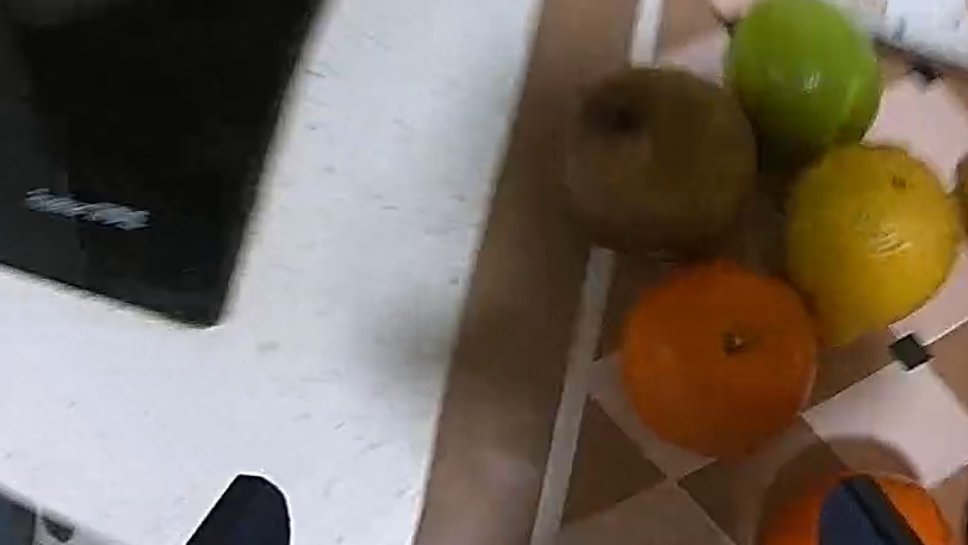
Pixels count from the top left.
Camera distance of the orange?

7.4 inches

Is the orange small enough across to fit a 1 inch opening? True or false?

false

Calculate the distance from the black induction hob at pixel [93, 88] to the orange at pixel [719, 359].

10.7 inches

